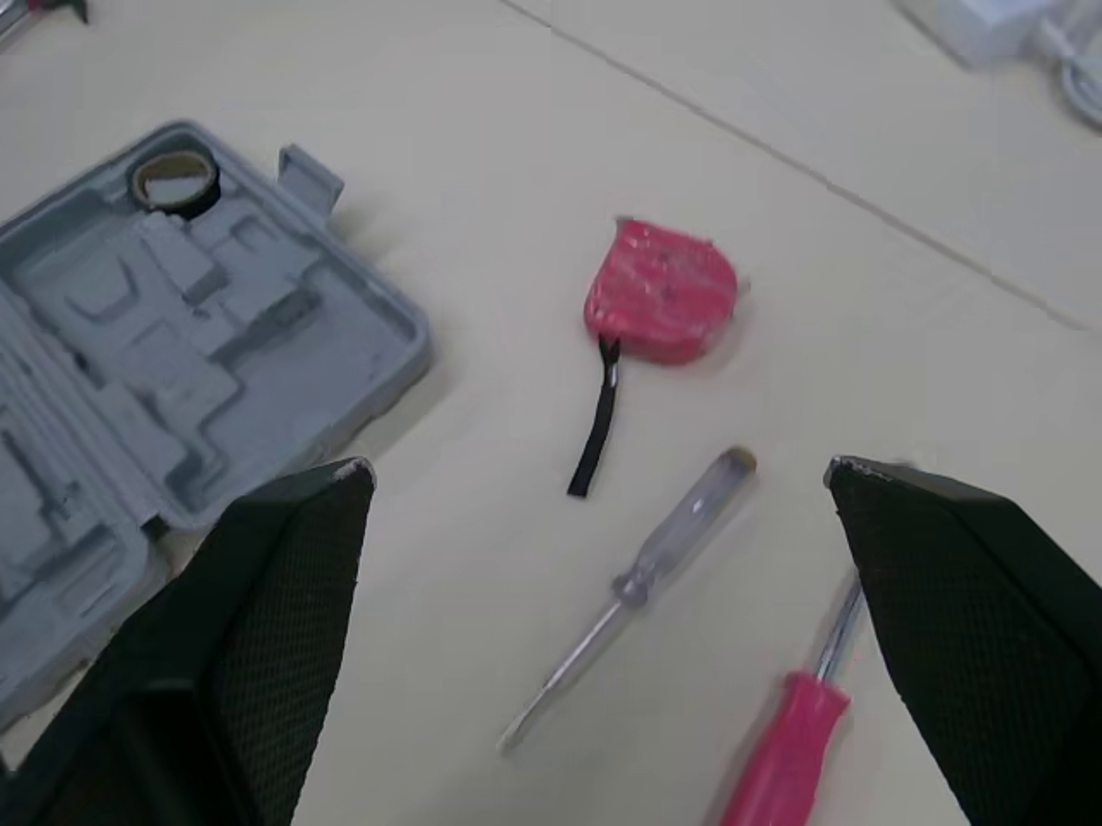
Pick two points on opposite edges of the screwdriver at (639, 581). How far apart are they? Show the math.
Physical size ≈ 13.3 cm
Endpoints: (497, 747), (750, 453)
Apparent size = sqrt((750 - 497)^2 + (747 - 453)^2) = 388 px
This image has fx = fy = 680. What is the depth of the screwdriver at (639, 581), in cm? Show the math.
Distance = focal length * physical size / apparent size = 680 * 13.3 / 388 = 23.3 cm
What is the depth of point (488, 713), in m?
0.217
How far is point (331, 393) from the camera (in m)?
0.265
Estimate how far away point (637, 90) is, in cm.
35.3
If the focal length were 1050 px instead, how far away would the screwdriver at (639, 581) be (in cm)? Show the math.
Distance = focal length * physical size / apparent size = 1050 * 13.3 / 388 = 36.0 cm
